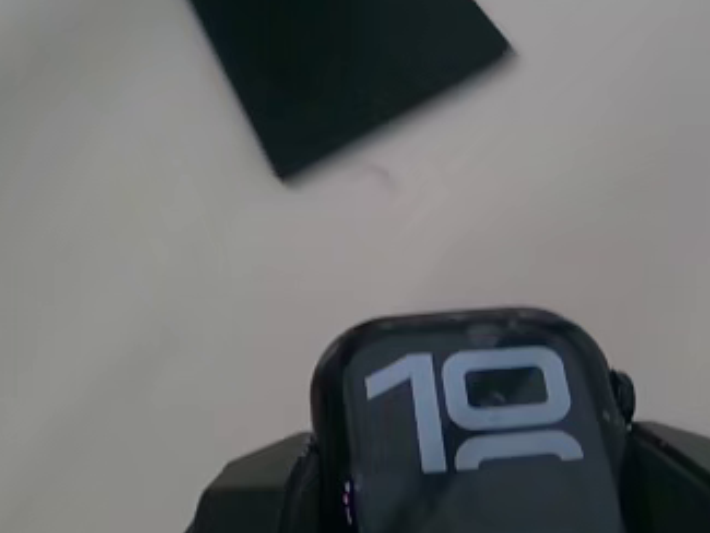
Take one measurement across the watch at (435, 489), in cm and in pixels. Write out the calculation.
Real span ≈ 3.4 cm
Endpoints: (322, 500), (637, 471)
Span in pixels = √((637 - 322)² + (500 - 471)²) = 316 px
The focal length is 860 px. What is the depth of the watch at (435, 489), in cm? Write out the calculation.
Depth = focal length × real span / span in pixels = 860 × 3.4 / 316 = 9.3 cm
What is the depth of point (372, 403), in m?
0.10
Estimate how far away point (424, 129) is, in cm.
18.4
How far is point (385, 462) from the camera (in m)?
0.09
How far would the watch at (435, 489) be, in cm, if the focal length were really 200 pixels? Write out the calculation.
Depth = focal length × real span / span in pixels = 200 × 3.4 / 316 = 2.2 cm
